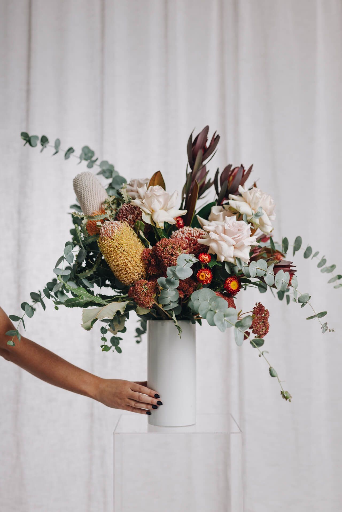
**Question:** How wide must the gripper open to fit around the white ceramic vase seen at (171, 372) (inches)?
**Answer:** about 4.7in

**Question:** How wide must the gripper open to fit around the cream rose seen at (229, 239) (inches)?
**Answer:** about 5.3in

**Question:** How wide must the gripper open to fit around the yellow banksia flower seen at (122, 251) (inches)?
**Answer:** about 3.7in

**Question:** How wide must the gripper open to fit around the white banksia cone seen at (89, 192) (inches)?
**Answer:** about 2.9in

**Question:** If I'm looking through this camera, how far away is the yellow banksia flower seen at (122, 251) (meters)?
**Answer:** about 1.586m

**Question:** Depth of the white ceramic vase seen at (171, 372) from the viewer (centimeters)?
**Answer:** about 171.3cm

